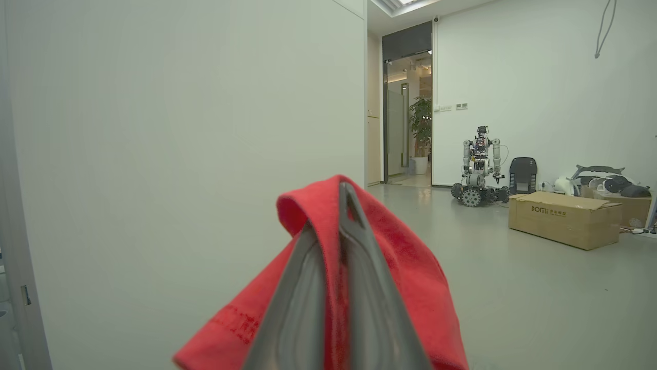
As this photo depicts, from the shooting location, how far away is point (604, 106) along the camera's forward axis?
2.61m

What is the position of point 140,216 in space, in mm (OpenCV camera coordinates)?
(-389, 83, 509)

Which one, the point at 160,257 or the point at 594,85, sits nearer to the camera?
the point at 160,257

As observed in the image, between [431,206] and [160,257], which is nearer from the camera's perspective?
[160,257]

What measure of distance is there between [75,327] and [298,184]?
1.954 feet

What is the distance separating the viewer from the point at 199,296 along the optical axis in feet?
1.97

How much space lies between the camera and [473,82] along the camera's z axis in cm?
357.9

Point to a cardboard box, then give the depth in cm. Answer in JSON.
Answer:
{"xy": [565, 219], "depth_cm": 168.6}

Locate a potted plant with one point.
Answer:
[421,121]

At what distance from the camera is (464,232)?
6.900 feet

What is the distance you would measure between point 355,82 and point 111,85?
816 mm

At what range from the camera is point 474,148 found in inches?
127.76

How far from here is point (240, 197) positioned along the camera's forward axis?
677 mm

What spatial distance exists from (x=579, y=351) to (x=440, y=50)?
4.12 meters

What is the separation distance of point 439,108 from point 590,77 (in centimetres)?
176.9

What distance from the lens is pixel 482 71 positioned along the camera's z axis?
348.1 centimetres

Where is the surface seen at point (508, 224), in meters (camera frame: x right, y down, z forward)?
(1.546, 0.411, 2.106)

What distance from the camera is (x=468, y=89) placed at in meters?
3.64

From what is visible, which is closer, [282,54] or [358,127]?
[282,54]
